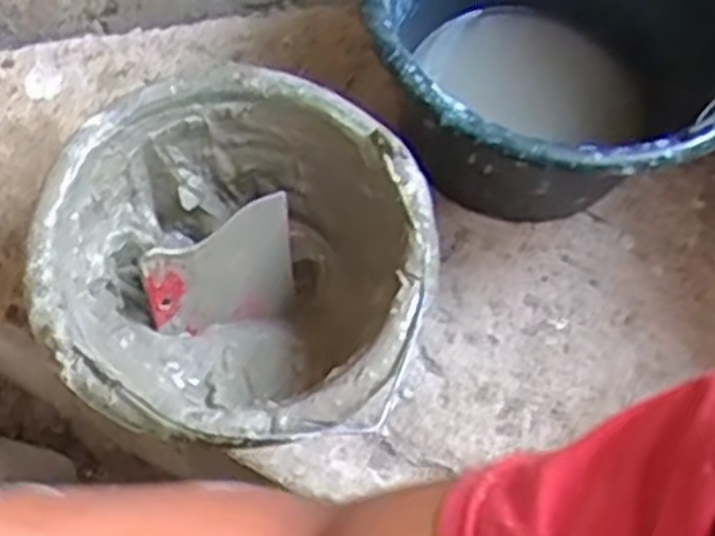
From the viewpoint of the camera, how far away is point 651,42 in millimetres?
797

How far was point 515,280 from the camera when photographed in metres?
0.765

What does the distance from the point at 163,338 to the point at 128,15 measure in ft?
1.619

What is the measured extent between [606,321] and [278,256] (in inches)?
10.55

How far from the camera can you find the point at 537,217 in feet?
2.502

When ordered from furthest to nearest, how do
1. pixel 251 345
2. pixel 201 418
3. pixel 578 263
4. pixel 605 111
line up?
pixel 605 111 > pixel 578 263 > pixel 251 345 > pixel 201 418

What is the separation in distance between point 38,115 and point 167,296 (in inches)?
10.25

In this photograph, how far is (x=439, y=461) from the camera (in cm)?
69.1

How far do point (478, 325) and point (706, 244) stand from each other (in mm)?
201

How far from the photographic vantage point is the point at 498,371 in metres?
0.724

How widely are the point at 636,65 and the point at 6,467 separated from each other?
27.73 inches

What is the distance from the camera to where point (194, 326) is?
0.673m

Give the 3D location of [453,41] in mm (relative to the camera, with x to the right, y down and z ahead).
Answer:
(87, -208, 856)

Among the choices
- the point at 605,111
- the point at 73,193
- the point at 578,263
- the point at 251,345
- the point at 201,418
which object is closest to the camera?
the point at 201,418

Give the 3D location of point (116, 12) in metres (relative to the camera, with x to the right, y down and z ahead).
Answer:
(-0.263, -0.279, 0.999)

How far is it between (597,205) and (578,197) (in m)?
0.044

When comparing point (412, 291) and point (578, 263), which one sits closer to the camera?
point (412, 291)

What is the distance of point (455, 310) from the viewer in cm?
74.7

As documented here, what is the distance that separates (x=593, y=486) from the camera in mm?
307

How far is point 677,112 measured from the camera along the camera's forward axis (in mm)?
966

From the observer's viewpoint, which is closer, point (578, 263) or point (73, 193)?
point (73, 193)

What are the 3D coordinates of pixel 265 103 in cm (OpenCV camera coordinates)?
(-6.3, -11.3, 62.9)

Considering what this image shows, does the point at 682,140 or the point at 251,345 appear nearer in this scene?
the point at 682,140
